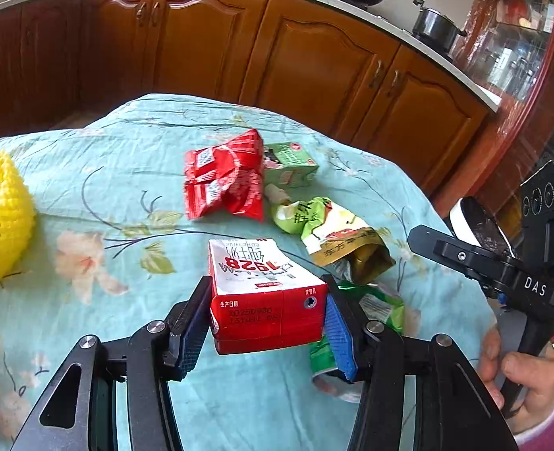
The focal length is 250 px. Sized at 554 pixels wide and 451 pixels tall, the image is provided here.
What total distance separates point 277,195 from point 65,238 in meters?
0.201

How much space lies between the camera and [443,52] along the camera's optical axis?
67.1 cm

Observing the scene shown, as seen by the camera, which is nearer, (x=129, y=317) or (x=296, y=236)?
(x=129, y=317)

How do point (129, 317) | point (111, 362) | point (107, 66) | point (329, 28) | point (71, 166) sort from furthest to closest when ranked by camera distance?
point (107, 66), point (329, 28), point (71, 166), point (129, 317), point (111, 362)

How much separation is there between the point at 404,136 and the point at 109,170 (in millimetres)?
938

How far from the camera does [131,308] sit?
0.450ft

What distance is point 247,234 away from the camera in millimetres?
213

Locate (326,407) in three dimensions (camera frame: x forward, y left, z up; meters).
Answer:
(0.133, -0.036, -0.125)

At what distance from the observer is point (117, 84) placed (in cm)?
80.6

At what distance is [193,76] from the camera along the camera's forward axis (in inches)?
30.58

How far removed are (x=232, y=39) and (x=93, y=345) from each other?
0.917 metres

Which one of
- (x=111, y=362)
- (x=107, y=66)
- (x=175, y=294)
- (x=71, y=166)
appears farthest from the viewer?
(x=107, y=66)

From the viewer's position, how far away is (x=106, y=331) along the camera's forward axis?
0.120 m

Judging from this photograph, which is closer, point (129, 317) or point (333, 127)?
point (129, 317)

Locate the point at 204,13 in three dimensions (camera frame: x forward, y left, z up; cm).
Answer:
(59.1, 24.3, 74.3)

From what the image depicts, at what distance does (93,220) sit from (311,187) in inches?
9.23

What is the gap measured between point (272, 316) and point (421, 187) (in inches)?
42.38

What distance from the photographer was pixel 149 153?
24.1cm

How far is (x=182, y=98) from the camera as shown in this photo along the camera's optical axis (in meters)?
0.474

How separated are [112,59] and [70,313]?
3.769 feet

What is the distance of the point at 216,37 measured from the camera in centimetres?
65.9

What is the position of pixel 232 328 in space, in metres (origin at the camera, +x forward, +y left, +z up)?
(0.092, 0.017, -0.042)

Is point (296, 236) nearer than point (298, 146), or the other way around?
point (296, 236)
